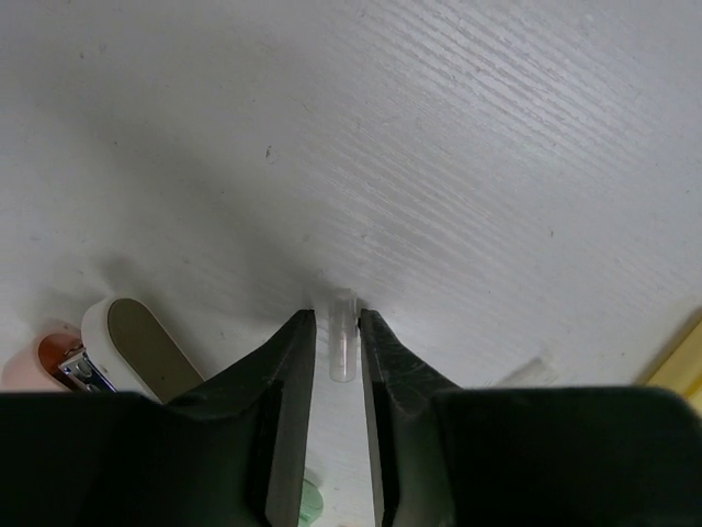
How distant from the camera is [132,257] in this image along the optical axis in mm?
136

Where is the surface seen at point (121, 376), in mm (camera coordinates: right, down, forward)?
(-68, 31, 124)

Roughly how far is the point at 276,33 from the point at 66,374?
11.7 cm

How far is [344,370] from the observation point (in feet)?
0.53

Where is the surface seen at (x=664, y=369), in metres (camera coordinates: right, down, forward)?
(0.122, 0.039, 0.167)

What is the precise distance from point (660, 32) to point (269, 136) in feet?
0.38

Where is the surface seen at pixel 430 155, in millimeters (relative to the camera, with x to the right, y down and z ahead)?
(23, -35, 130)

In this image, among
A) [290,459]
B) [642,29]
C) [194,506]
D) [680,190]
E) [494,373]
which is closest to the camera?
[194,506]

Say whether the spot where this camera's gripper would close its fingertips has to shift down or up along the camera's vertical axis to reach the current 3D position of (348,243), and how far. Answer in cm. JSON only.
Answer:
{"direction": "up", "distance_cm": 2.5}

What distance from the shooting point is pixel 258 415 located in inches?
2.46

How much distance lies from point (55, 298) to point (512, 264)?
0.15 m

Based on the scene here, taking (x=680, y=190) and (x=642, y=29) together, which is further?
(x=680, y=190)

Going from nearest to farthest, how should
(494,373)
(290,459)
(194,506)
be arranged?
(194,506) → (290,459) → (494,373)

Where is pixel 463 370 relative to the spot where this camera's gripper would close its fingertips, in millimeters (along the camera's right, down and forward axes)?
(48, 23, 15)

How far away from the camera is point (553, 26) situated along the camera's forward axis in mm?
118

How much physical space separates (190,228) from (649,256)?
0.16 m

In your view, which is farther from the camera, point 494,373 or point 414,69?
point 494,373

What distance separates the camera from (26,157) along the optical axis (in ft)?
0.40

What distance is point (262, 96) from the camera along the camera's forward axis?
120 millimetres

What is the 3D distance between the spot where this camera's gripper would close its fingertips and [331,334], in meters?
0.008

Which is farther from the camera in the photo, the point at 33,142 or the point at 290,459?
the point at 33,142

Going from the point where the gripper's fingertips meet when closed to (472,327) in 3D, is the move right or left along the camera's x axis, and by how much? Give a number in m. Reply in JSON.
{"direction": "right", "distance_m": 0.049}

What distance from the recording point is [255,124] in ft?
0.40

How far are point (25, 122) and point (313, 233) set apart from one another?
86mm

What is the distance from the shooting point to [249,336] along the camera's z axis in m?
0.15

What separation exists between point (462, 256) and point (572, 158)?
4.5cm

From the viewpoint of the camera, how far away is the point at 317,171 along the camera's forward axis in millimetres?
130
